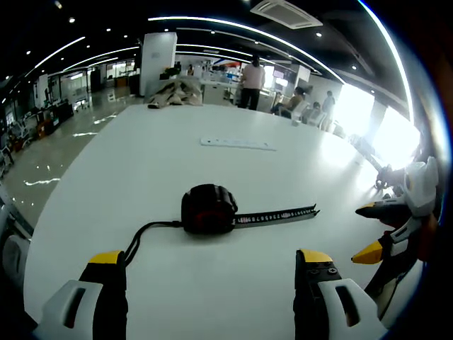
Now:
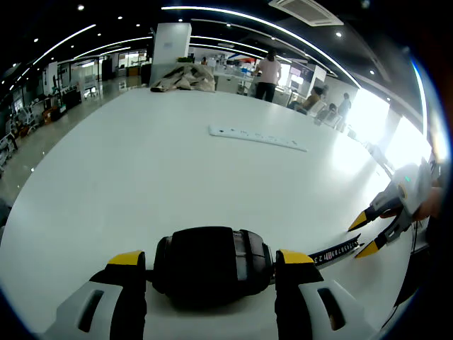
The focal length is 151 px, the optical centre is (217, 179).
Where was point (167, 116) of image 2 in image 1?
[168, 131]
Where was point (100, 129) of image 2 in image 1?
[116, 143]
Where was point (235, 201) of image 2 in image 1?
[220, 185]
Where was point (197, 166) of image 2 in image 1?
[195, 166]
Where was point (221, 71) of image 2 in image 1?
[207, 78]
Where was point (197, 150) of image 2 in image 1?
[194, 156]
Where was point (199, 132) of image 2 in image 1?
[193, 143]
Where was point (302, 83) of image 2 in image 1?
[286, 85]
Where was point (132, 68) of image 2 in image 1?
[119, 78]
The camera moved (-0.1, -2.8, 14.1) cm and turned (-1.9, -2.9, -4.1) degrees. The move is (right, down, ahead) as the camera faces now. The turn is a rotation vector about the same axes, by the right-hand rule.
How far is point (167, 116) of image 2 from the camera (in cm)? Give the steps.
In image 1: (168, 131)
Lens distortion: too large to triangulate
Depth by eye ≈ 38.7 cm
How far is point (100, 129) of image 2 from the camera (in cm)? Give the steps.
In image 1: (116, 143)
Lens distortion: too large to triangulate
Depth by eye ≈ 29.7 cm
